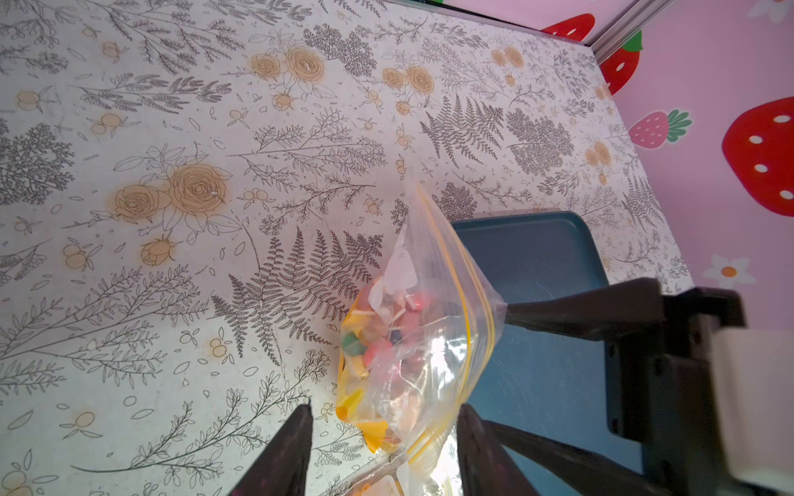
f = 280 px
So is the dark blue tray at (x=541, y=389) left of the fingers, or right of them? right
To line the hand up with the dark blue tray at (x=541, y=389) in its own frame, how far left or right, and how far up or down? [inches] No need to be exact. right by 7 inches, then down by 7 inches
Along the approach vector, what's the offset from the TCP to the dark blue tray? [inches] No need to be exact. about 6 inches
